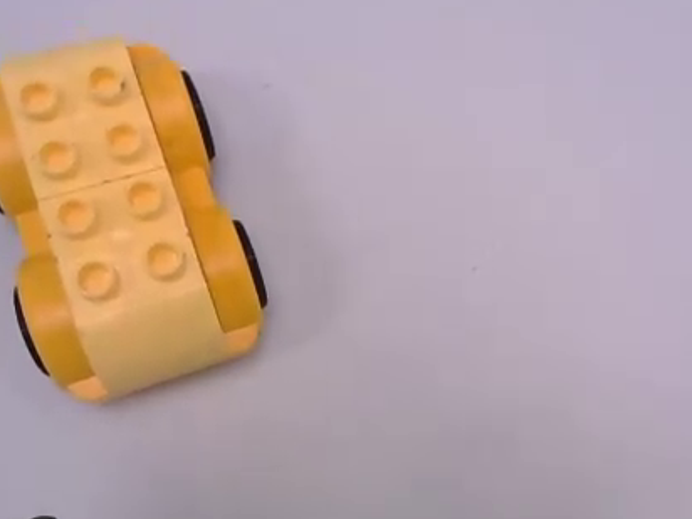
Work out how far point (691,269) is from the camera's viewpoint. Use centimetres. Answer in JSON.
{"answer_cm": 22.6}
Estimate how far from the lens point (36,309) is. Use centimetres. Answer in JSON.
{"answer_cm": 16.2}
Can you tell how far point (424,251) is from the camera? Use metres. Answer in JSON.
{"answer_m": 0.214}
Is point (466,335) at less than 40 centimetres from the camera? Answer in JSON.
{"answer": true}
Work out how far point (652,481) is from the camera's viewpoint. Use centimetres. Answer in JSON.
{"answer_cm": 20.2}
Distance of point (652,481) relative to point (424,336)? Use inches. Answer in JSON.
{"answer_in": 3.5}
